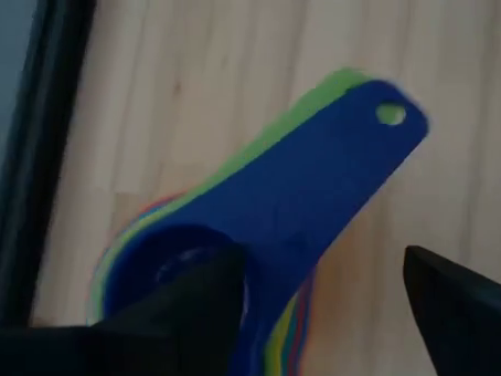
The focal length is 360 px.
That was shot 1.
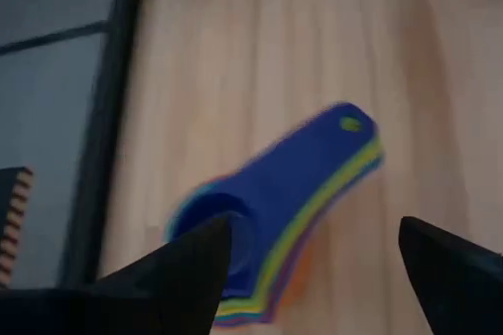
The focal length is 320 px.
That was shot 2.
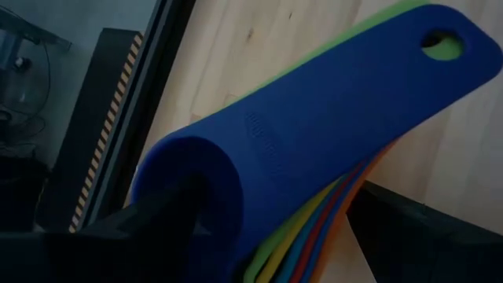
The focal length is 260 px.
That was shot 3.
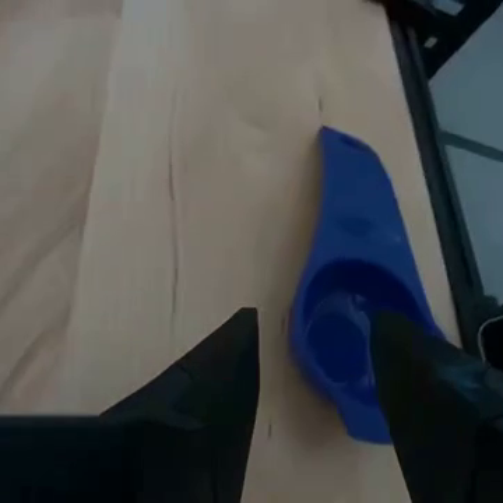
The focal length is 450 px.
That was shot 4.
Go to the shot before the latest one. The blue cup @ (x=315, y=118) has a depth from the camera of 76 millimeters.
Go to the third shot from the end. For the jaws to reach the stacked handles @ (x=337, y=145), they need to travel 11 millimeters right, 15 millimeters up and 61 millimeters forward.
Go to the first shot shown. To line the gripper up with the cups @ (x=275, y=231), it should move 17 millimeters left and 13 millimeters up.
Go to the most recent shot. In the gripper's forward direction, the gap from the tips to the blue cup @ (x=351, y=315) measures 43 millimeters.
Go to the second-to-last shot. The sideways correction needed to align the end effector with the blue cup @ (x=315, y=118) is 8 millimeters right.
